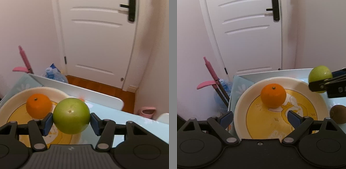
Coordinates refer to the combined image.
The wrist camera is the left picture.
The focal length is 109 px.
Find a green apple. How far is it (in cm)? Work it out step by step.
Position in the image: (71, 115)
Edges: (52, 116), (90, 116)
Apparent span = 90 − 52 = 38 px
Physical span ≈ 4.4 cm
Depth = focal length × physical span ÷ apparent span = 109 × 4.4 ÷ 38 = 12.6 cm
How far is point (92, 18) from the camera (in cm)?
82.4
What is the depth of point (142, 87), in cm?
92.0
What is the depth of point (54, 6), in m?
0.85
